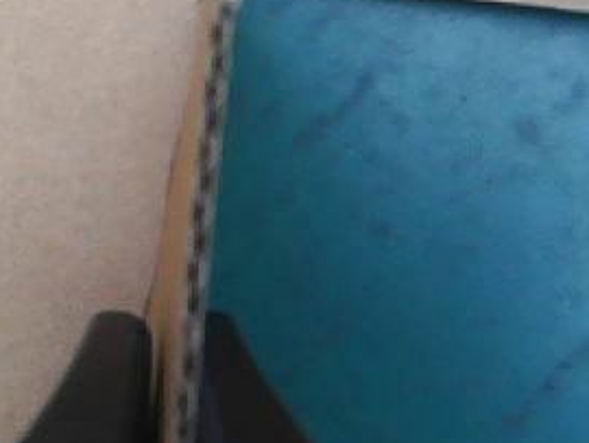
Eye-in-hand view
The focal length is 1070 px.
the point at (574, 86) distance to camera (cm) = 15.3
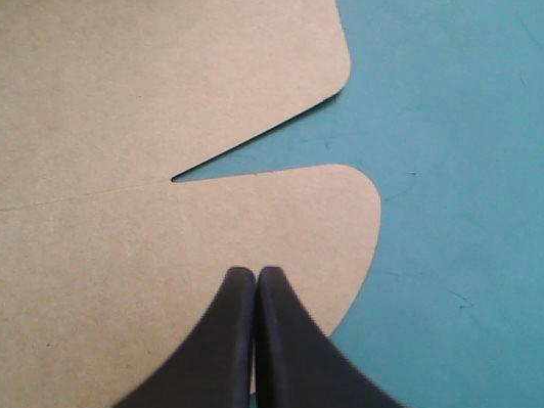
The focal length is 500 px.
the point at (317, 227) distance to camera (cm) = 23.6
